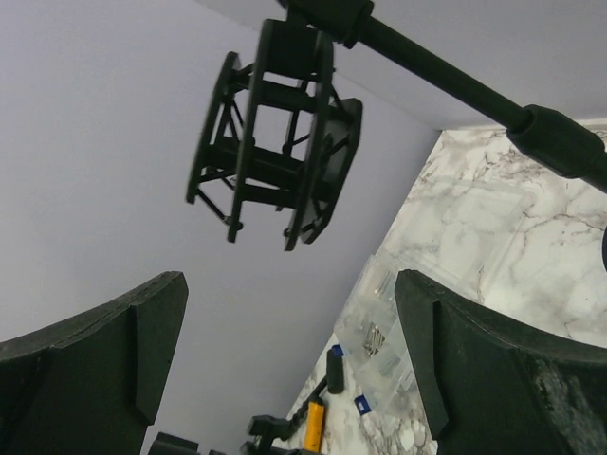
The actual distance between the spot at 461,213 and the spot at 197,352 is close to twenty-one inches.
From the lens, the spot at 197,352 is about twenty-eight inches away.
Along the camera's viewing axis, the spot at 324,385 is twenty-three inches out.
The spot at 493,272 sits fifteen inches from the camera.
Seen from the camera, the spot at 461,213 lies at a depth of eighteen inches.
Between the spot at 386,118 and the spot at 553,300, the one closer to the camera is the spot at 553,300.
